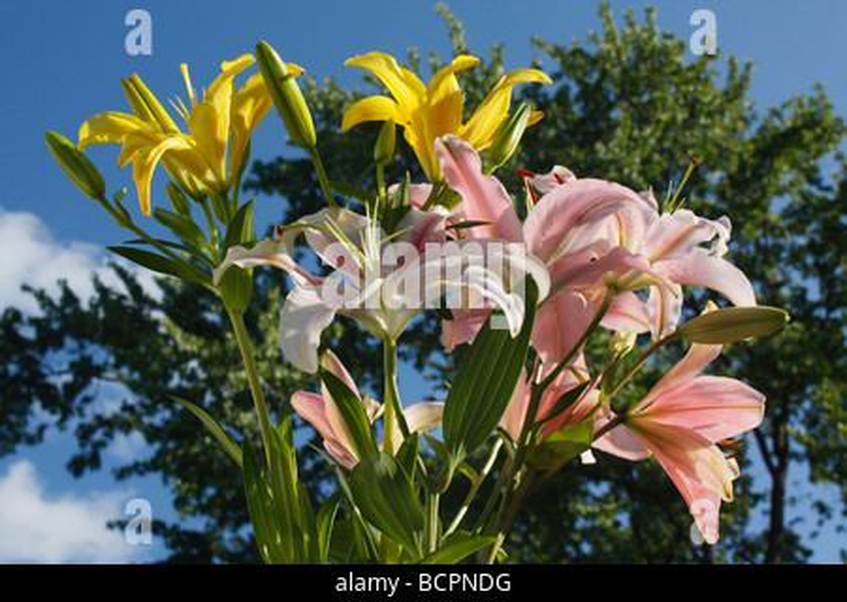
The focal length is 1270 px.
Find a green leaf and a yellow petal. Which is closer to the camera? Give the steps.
Green leaf: pixel (486, 382), depth ≈ 62.0 cm
Yellow petal: pixel (217, 117), depth ≈ 70.1 cm
Depths: 62.0 < 70.1
Closer to the camera: green leaf
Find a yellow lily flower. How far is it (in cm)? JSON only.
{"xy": [202, 138], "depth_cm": 70.0}
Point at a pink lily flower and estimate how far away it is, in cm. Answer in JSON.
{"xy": [381, 275], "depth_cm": 64.0}
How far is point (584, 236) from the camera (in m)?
0.636
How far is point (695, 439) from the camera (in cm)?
66.6
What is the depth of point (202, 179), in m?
0.699
